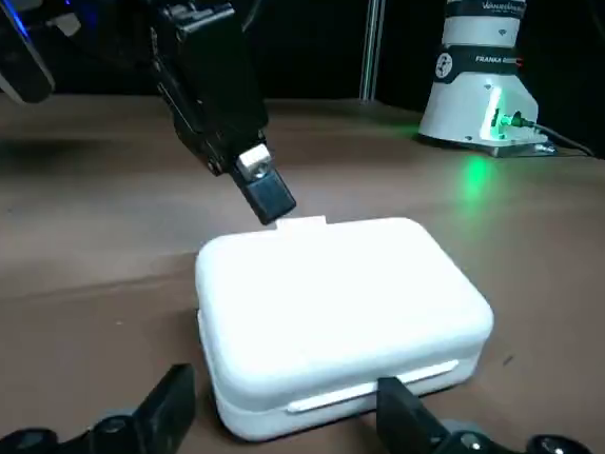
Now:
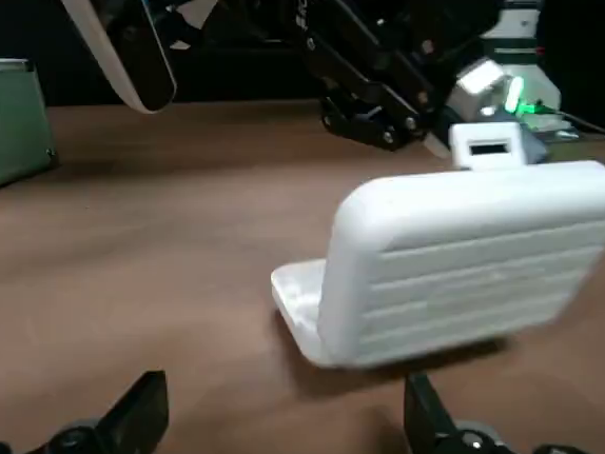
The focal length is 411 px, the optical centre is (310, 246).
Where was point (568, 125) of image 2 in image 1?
[546, 139]
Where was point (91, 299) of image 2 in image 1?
out of view
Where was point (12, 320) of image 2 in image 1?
out of view
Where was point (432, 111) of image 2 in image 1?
moved
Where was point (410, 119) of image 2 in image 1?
moved
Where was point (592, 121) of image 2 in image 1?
[571, 137]
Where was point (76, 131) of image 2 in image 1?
[26, 120]
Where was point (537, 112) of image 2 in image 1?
[514, 124]
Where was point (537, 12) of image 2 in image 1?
[517, 21]
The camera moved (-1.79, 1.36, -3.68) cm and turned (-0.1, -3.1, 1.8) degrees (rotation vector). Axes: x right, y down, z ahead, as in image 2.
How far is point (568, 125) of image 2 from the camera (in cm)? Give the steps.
In image 1: (546, 139)
Lens distortion: small
With the camera's turn undone = (546, 139) rotated by (0.1, 3.1, -1.8) degrees = (573, 127)
Disparity in x = 573 - 568 = 5 px, too small to triangulate
Depth by eye ≈ 67.5 cm
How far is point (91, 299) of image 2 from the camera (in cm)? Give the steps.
In image 1: out of view, so can't triangulate
Depth by eye ≈ 23.2 cm
